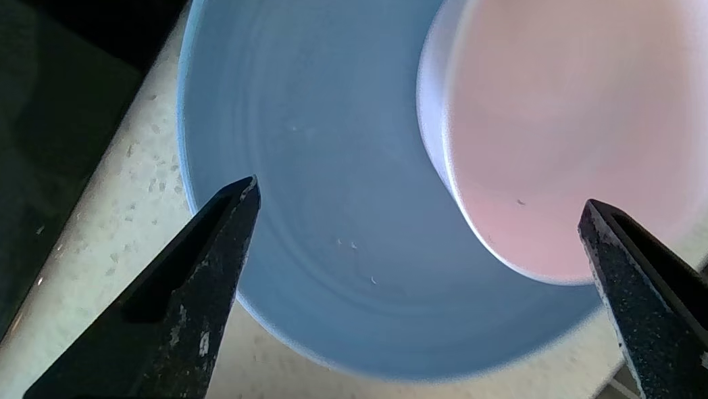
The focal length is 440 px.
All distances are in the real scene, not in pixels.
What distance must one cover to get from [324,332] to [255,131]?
2.94 inches

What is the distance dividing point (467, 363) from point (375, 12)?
5.53 inches

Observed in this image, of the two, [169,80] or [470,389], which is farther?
[470,389]

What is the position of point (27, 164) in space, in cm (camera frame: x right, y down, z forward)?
(-9.7, -1.0, 13.7)

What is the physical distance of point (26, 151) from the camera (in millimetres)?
136

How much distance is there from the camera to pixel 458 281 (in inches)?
7.35

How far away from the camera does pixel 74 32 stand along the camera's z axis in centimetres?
13.2

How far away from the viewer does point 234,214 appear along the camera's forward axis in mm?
99

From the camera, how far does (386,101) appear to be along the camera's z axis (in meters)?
0.164

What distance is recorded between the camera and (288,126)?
151 millimetres

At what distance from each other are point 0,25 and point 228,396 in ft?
0.485

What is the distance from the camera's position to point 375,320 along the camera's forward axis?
0.567ft

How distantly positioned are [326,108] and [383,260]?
6.3 centimetres

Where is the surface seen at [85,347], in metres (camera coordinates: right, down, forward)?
(-0.039, 0.022, 0.065)

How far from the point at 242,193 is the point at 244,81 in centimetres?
4.9

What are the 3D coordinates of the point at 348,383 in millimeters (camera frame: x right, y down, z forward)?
(-2, 84, 197)

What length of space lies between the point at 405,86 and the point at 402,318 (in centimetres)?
9.2

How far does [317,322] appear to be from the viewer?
15.9 cm

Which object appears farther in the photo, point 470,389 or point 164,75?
point 470,389

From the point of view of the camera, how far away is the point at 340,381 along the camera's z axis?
0.196 meters
